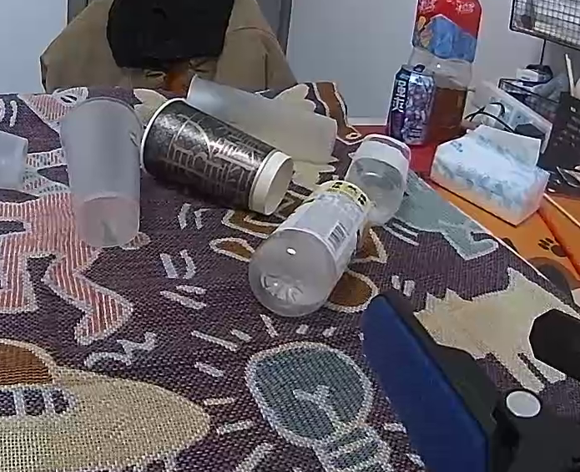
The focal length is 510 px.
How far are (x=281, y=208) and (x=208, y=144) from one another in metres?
0.10

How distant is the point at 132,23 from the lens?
1.07 meters

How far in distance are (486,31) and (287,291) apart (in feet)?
3.58

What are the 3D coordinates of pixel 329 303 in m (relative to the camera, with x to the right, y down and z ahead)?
(0.032, 0.054, 0.408)

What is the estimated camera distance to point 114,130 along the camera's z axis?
1.522 feet

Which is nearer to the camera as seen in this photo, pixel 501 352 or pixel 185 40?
pixel 501 352

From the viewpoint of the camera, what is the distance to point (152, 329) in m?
0.34

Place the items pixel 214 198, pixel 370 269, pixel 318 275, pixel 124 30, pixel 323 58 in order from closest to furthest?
pixel 318 275, pixel 370 269, pixel 214 198, pixel 124 30, pixel 323 58

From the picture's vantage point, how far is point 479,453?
0.256 feet

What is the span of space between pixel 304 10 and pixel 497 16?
3.234 ft

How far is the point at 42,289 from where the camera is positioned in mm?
350

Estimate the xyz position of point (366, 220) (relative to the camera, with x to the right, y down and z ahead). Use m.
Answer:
(0.067, -0.012, 0.444)

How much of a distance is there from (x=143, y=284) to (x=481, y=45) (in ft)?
3.74

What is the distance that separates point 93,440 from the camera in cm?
25.5

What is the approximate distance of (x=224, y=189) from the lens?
48.5 centimetres

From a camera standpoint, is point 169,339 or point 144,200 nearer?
point 169,339

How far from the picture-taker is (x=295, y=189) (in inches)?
22.63

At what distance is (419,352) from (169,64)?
1147 millimetres

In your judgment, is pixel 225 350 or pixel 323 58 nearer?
pixel 225 350

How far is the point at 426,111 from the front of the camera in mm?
755

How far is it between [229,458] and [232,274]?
0.17m

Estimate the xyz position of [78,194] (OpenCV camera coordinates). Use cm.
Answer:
(-17.2, -3.2, 39.2)

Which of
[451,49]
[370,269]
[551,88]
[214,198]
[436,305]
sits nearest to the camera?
[436,305]
